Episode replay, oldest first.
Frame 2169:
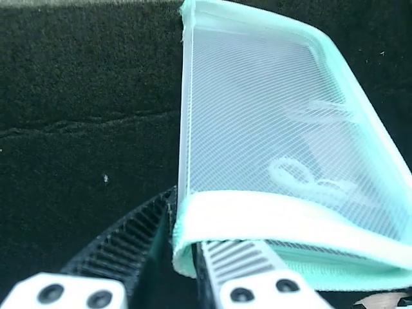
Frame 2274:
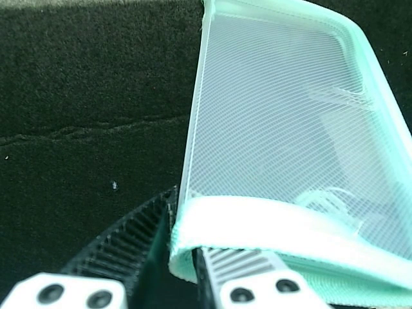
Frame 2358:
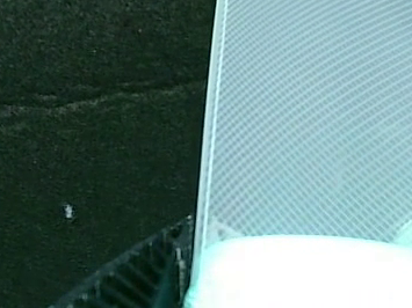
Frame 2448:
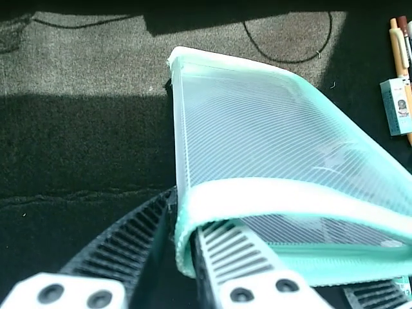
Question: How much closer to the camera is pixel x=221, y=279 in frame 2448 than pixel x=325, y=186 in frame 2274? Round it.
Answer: 10 centimetres

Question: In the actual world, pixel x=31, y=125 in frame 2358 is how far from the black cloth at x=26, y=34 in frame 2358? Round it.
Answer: 4 centimetres

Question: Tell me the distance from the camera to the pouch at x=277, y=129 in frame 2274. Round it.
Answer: 19 centimetres

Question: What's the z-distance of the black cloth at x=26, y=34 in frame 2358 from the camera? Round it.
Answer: 23 centimetres

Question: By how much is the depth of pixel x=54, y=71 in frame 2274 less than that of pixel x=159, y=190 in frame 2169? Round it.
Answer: 4 centimetres

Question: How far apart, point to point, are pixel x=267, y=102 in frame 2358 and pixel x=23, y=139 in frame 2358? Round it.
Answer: 12 centimetres

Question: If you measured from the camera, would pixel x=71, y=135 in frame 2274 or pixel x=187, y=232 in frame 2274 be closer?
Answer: pixel x=187, y=232 in frame 2274

